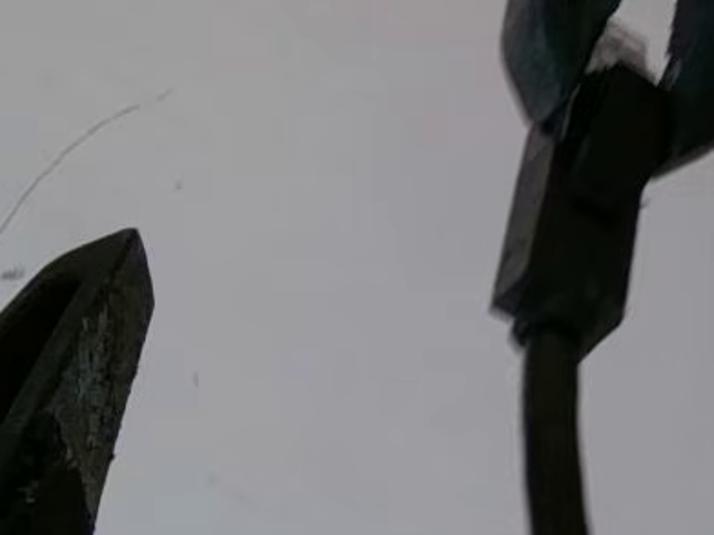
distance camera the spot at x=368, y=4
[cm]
about 53.0 cm
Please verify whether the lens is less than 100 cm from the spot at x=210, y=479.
yes
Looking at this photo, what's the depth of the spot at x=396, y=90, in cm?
about 51.5 cm
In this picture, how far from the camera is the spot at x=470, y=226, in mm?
about 500 mm
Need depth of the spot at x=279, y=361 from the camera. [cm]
about 44.1 cm
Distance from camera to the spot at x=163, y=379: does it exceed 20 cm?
yes
